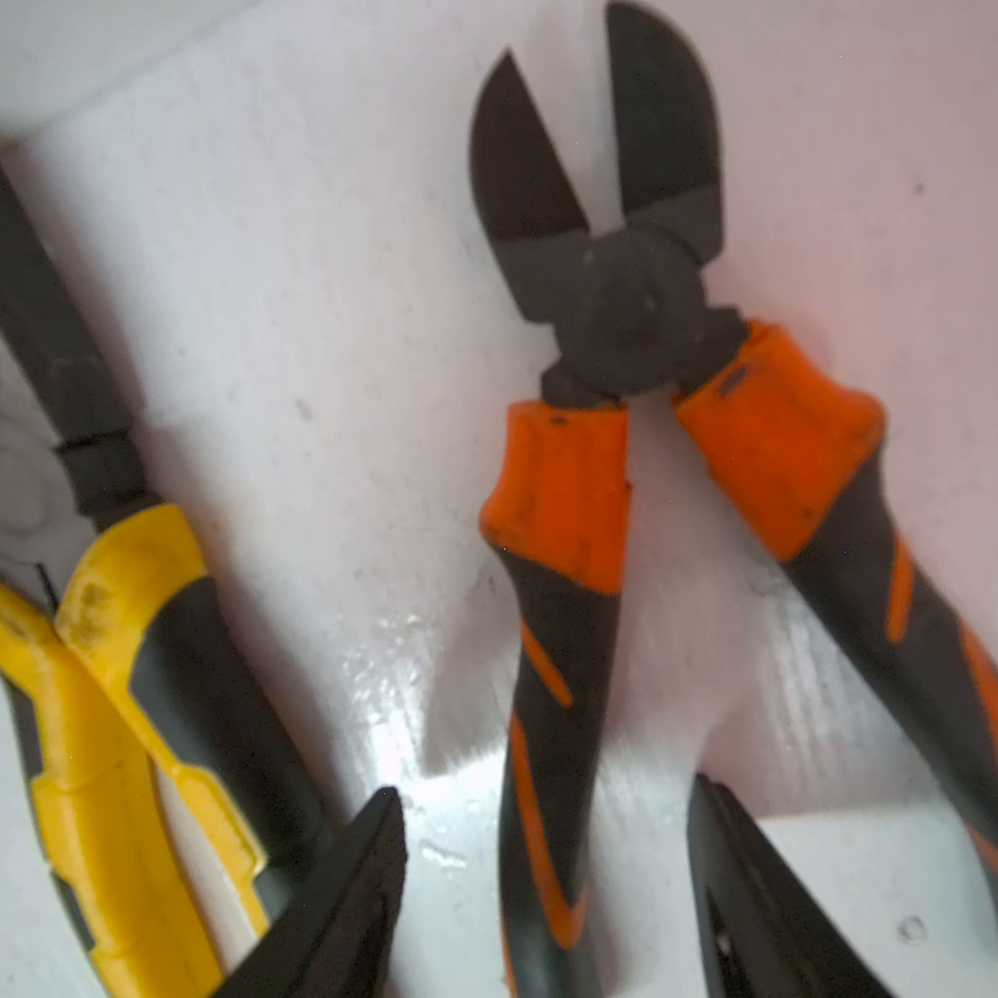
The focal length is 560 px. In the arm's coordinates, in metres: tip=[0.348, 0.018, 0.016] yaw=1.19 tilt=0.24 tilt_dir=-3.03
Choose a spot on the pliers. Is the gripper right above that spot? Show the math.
Pliers: at (790, 434)
Where the gripper would land: (566, 817)
Gap right in the picture ≈ 0.027 m
Gap up in the picture ≈ 0.064 m
Picture right, in the arm's axes = (cos(yaw), sin(yaw)) = (cos(1.19), sin(1.19)) = (0.372, 0.928)
Picture up, in the arm's axes = (-sin(yaw), cos(yaw)) = (-0.928, 0.372)
Move = gap right × picture right + gap up × picture up = 0.027 × (0.372, 0.928) + 0.064 × (-0.928, 0.372) = (-0.049, 0.049) m
New position = tip + move = (0.348, 0.018) + (-0.049, 0.049) = (0.299, 0.067) m
Length of the move = √((-0.049)² + 0.049²) = 0.069 m
Lined up (within 0.02 m)? 0.069 ≥ 0.02, so no
